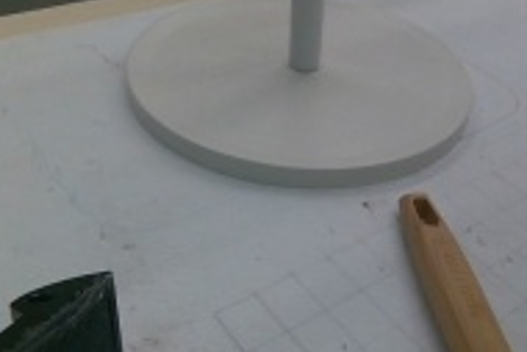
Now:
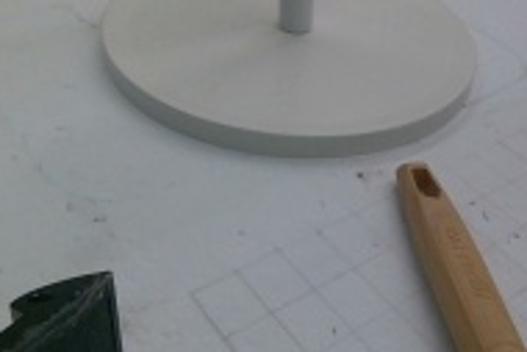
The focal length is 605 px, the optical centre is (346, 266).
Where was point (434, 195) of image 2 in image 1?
[433, 223]
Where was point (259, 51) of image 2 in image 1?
[271, 88]
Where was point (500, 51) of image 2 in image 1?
[494, 85]
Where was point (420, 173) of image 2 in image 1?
[420, 202]
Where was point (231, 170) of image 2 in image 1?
[248, 200]
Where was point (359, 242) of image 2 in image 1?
[365, 266]
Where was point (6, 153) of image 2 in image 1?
[43, 186]
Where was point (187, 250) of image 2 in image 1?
[210, 274]
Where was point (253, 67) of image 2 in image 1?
[266, 104]
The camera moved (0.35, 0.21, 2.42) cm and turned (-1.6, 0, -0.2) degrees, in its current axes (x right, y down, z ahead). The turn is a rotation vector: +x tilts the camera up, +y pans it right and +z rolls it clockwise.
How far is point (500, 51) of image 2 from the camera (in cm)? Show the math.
Same point in image 1: (494, 85)
Lens distortion: small
Without the rotation = (494, 85) rotated by (1.6, 0, 0.2) degrees = (496, 67)
Parallax in y = 67 − 51 = 16 px
Pixels from centre = 67 − 266 = -199 px
Depth = (focal length × move down − pixels from centre × move ahead) ÷ parallax = (605 × 0.21 − (-199) × 2.42) ÷ 16 = (127.05 − (-481.58)) ÷ 16 = 608.63 ÷ 16 = 38.0 cm
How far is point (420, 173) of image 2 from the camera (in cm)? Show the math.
Same point in image 1: (420, 202)
Lens distortion: small
Without the rotation = (420, 202) rotated by (1.6, 0, 0.2) degrees = (421, 185)
Parallax in y = 185 − 173 = 12 px
Pixels from centre = 185 − 266 = -81 px
Depth = (focal length × move down − pixels from centre × move ahead) ÷ parallax = (605 × 0.21 − (-81) × 2.42) ÷ 12 = (127.05 − (-196.02)) ÷ 12 = 323.07 ÷ 12 = 26.9 cm
